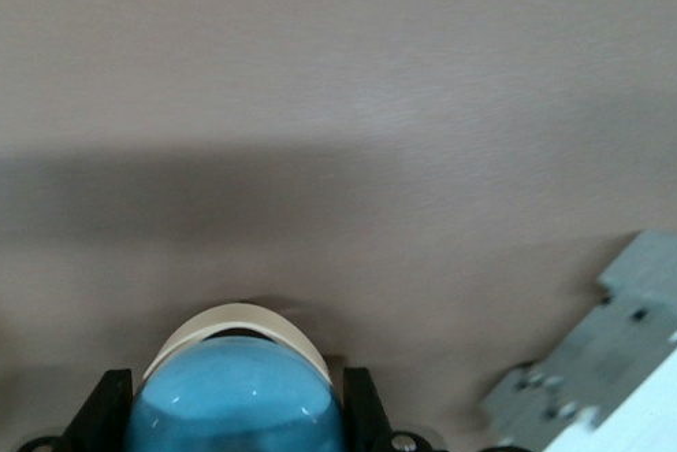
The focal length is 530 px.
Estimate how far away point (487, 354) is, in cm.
15.7
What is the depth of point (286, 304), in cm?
15.9
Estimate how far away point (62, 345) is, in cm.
16.2
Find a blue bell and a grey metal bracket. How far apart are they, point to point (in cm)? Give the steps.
Blue bell: pixel (237, 429), depth ~ 11.8 cm
Grey metal bracket: pixel (610, 354), depth ~ 13.6 cm
Difference across the image ~ 9.6 cm
Depth difference = 13.6 - 11.8 = 1.8 cm
Total distance = sqrt(difference across the image**2 + depth difference**2) = sqrt(9.6**2 + 1.8**2) = 9.8 cm
